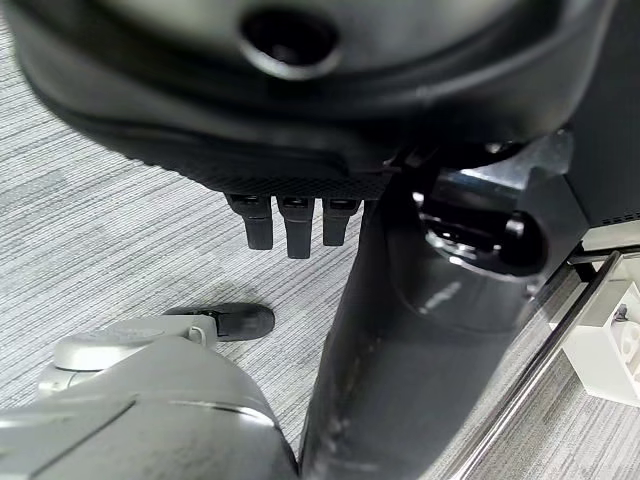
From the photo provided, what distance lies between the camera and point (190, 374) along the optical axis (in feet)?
0.410

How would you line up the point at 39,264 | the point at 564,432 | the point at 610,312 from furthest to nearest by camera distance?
the point at 564,432, the point at 610,312, the point at 39,264

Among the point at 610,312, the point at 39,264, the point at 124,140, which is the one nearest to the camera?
the point at 124,140

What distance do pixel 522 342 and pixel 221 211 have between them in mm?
827

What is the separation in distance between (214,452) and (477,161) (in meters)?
0.106

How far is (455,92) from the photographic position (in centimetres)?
5.1

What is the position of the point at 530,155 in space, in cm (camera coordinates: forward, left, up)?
(5.9, -3.8, 1.9)

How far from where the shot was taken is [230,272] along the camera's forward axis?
1.997 ft

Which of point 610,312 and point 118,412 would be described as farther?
point 610,312

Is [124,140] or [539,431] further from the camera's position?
[539,431]

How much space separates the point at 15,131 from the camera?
0.520m

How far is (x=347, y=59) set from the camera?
48 mm

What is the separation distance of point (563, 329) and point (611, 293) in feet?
0.989

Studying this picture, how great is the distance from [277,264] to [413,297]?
59.7 cm

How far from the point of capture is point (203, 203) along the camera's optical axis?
1.990 ft

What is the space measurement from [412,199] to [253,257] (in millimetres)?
592

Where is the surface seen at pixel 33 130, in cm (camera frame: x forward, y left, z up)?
(53.0, 52.8, 21.3)

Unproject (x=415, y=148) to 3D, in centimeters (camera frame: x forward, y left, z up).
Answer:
(6.1, -1.6, 2.1)

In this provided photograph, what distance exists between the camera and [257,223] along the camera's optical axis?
0.492ft

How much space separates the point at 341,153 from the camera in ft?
0.200

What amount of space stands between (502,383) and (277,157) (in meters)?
0.903

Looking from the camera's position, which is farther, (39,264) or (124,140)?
(39,264)

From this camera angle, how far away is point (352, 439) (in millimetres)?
78
